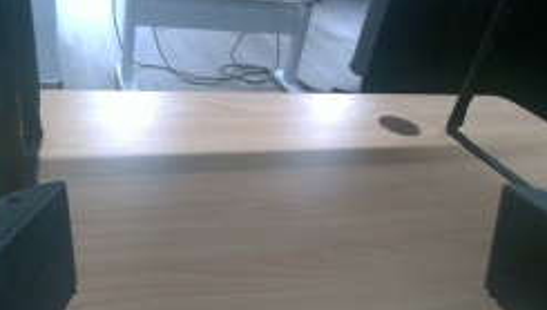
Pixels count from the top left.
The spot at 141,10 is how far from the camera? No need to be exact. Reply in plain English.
Depth: 1.7 m.
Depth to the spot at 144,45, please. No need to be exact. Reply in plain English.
2.3 m or so.
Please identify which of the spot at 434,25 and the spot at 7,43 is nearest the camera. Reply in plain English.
The spot at 7,43 is in front.
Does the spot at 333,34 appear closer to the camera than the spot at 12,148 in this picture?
Nope
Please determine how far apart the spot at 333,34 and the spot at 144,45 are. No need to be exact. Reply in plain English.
Approximately 1.2 m.
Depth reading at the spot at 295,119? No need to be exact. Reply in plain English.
Roughly 0.5 m from the viewpoint.
